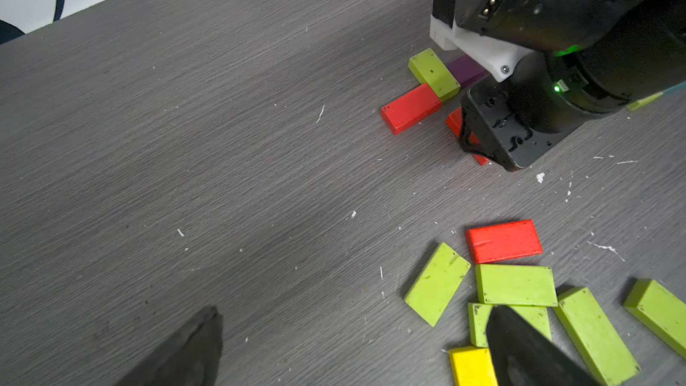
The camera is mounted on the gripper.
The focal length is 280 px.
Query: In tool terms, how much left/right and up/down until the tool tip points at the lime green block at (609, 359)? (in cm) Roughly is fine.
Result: Needs 20 cm to the right and 14 cm down to point at the lime green block at (609, 359).
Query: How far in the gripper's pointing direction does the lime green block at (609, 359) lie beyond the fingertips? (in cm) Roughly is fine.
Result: That'd be 7 cm.
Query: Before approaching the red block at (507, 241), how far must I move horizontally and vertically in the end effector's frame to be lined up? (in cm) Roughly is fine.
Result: To line the gripper up with the red block at (507, 241) in its own frame, it should move 14 cm to the right and 8 cm down.
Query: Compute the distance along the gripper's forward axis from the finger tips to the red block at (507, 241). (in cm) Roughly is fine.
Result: About 13 cm along the axis.
